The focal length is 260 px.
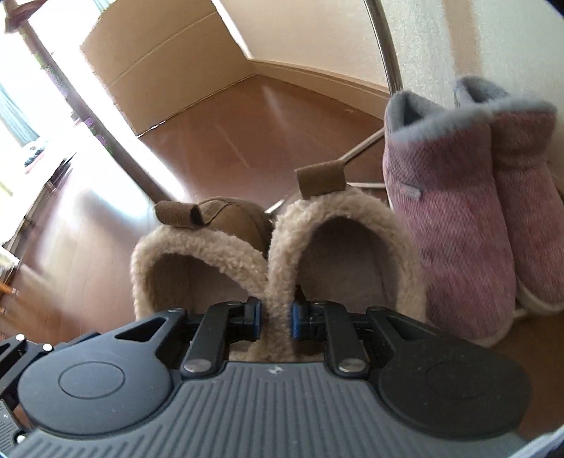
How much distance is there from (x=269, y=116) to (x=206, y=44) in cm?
56.5

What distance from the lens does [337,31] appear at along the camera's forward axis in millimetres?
432

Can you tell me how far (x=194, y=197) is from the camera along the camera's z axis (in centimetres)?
76.4

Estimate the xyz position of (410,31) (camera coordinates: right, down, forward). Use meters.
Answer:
(0.210, -0.301, 0.285)

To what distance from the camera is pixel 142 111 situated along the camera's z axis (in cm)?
126.4

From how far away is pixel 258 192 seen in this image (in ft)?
2.117

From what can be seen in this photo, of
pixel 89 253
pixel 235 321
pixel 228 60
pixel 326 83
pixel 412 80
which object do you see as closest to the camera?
pixel 235 321

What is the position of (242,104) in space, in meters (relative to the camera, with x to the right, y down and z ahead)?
(-0.145, -0.541, 1.080)

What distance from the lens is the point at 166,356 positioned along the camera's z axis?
0.064 meters

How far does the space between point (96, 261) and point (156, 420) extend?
40.18 inches

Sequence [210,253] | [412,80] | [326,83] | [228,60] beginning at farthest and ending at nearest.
[228,60] > [326,83] > [412,80] > [210,253]

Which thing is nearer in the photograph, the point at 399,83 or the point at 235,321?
the point at 235,321

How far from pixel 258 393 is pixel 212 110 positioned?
134.0cm

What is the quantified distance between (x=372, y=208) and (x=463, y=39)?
0.332m

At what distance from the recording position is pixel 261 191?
64.3 cm

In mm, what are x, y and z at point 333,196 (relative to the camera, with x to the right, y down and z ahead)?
(24, -12, 105)

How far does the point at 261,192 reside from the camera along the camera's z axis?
640 millimetres

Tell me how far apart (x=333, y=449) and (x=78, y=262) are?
3.986 feet

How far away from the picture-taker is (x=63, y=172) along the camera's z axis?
106.18 inches

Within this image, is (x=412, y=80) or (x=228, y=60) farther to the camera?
(x=228, y=60)

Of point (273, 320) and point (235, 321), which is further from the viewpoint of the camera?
point (273, 320)

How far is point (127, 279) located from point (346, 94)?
781mm

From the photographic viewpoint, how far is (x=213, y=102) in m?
1.245
